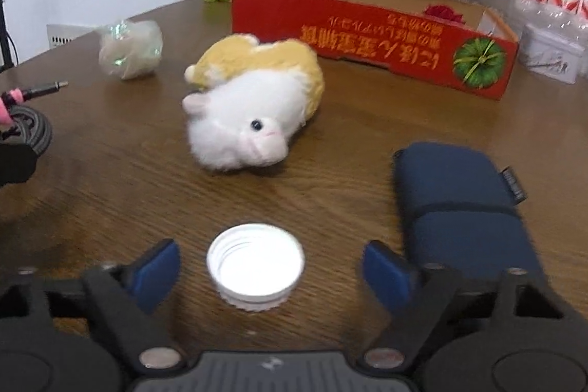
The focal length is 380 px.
### Let me know the depth of the white screw cap. (Unit: millimetres)
159 mm

### which one is more distant the open red cardboard box or the yellow-and-white plush hamster
the open red cardboard box

### I'm wondering whether the white screw cap is less wide than 20 mm. Write 1 for yes and 0 for no.
0

### What is the distance between the navy pouch seen at (x=462, y=211) and the white screw cap seen at (x=254, y=263), measured point to point (millimetres)?
105 mm

### Measure how far the yellow-and-white plush hamster seen at (x=257, y=104) and the open red cardboard box seen at (x=370, y=37) are from each other. (Unit: millimetres)
223 mm

